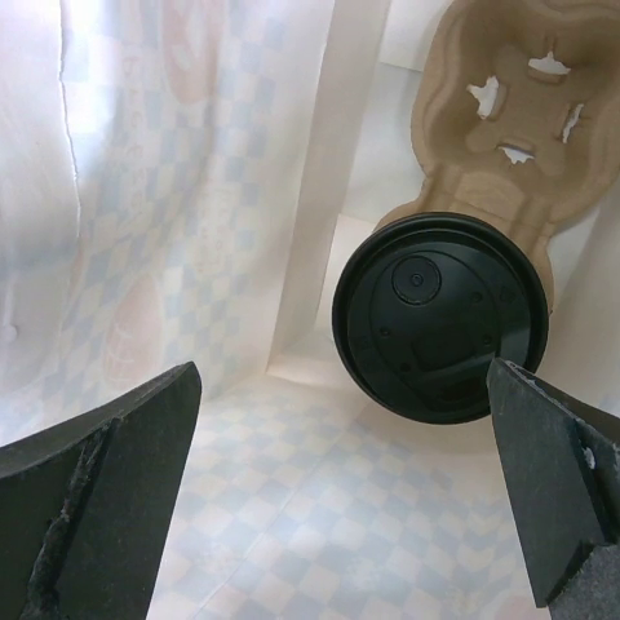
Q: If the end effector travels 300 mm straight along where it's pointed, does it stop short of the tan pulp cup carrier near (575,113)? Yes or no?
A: No
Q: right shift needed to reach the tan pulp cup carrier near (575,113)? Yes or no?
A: Yes
